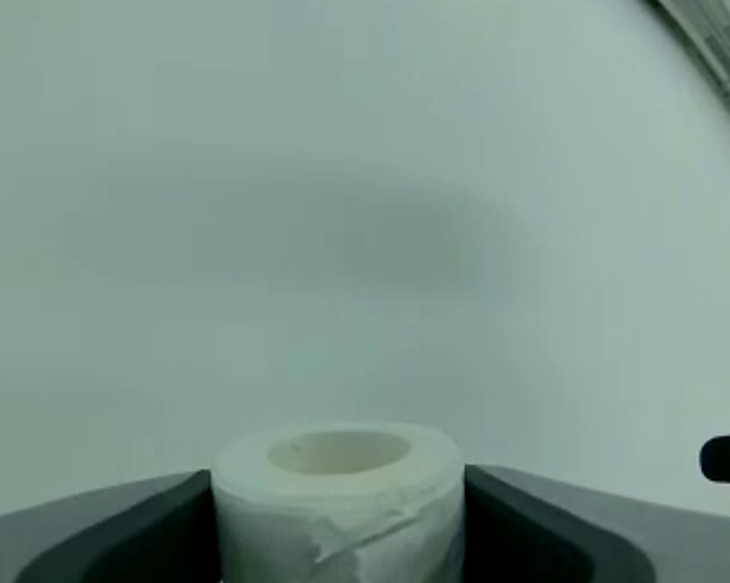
Out of the spot at pixel (309, 323) and the spot at pixel (155, 451), which is closer in?
(A) the spot at pixel (155, 451)
(B) the spot at pixel (309, 323)
-> (A)
Out of the spot at pixel (515, 157) and the spot at pixel (479, 323), which is closer in?
(A) the spot at pixel (515, 157)
(B) the spot at pixel (479, 323)
-> (B)
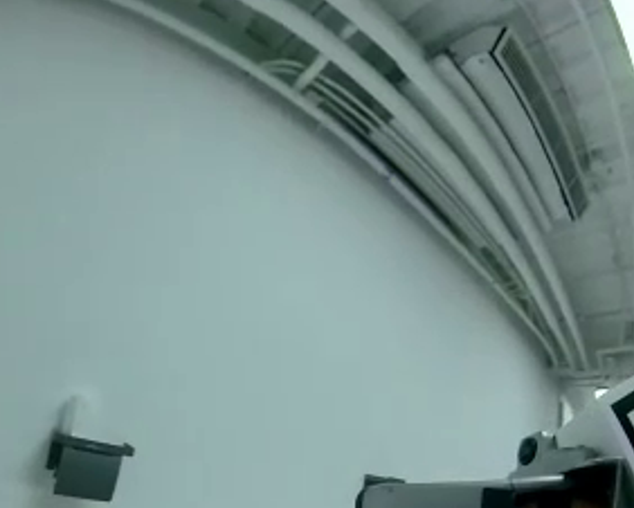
Out of the spot at pixel (340, 243) and the spot at pixel (160, 320), which is closer in?
(A) the spot at pixel (160, 320)
(B) the spot at pixel (340, 243)
-> (A)
Out of the spot at pixel (212, 315) and the spot at pixel (59, 484), which is closer in?
(A) the spot at pixel (212, 315)
(B) the spot at pixel (59, 484)
-> (B)
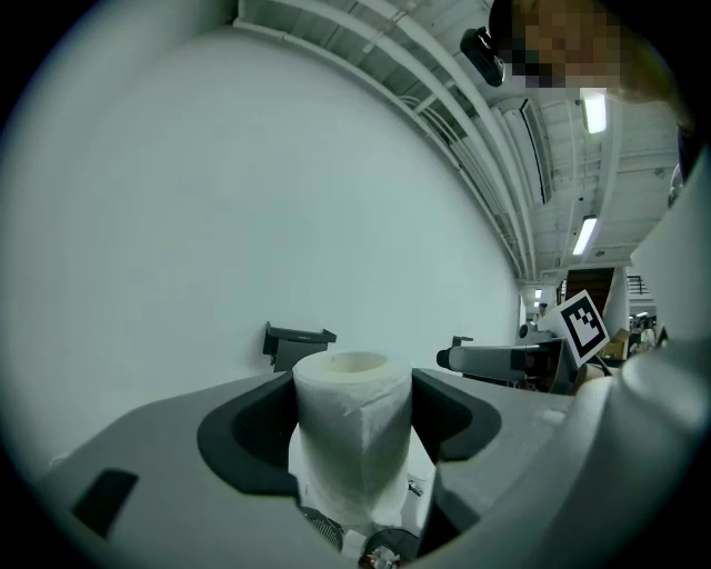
Out of the spot at pixel (349, 299) and the spot at pixel (460, 219), which is closer in?
(A) the spot at pixel (349, 299)
(B) the spot at pixel (460, 219)
-> (A)
Out of the spot at pixel (237, 213) and the spot at pixel (443, 329), which is closer in?
(A) the spot at pixel (443, 329)
(B) the spot at pixel (237, 213)
-> (B)
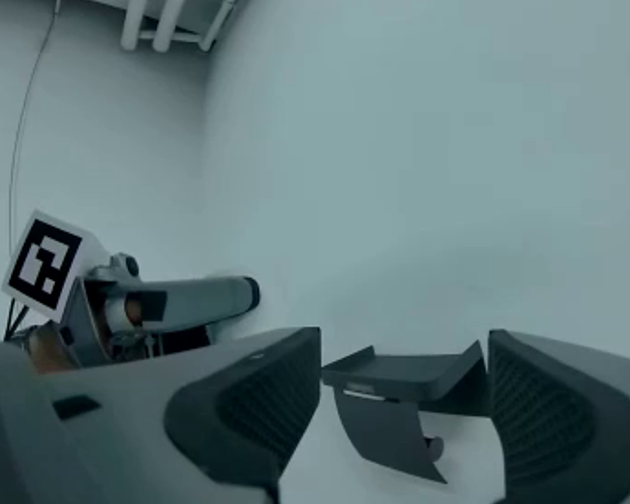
Out of the spot at pixel (375, 435) and the spot at pixel (587, 194), which is closer in?
(A) the spot at pixel (587, 194)
(B) the spot at pixel (375, 435)
-> (A)
Out of the spot at pixel (373, 347) and the spot at pixel (554, 57), which is closer in?
(A) the spot at pixel (554, 57)
(B) the spot at pixel (373, 347)
-> (A)
